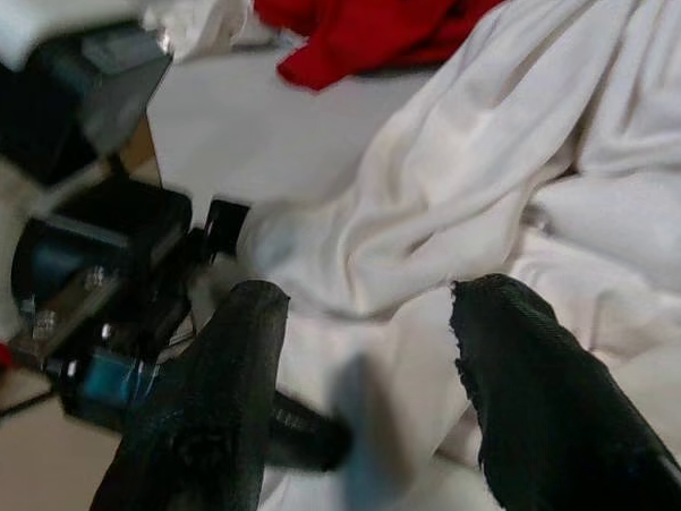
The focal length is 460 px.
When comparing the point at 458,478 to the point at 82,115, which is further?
the point at 458,478

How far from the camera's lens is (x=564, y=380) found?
6.6 cm

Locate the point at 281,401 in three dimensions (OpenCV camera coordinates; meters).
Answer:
(-0.015, 0.036, 0.113)

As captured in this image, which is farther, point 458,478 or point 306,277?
point 306,277

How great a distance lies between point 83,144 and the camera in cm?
11.7

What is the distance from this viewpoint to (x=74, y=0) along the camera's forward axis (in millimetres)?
105

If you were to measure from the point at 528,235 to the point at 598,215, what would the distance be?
25 millimetres

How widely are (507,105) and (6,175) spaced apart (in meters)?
0.172

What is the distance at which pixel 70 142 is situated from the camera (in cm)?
11.0

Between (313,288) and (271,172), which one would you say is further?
(271,172)

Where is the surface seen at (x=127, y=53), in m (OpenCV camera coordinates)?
(-0.053, -0.050, 0.111)

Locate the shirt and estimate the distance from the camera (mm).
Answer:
(520, 187), 173 mm

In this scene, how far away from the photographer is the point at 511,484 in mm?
72

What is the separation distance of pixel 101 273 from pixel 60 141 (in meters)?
0.041

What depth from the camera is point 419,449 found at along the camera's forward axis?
118 mm

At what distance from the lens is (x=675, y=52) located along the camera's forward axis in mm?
165

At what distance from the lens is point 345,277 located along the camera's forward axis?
0.521 ft

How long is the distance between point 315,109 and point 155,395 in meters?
0.291
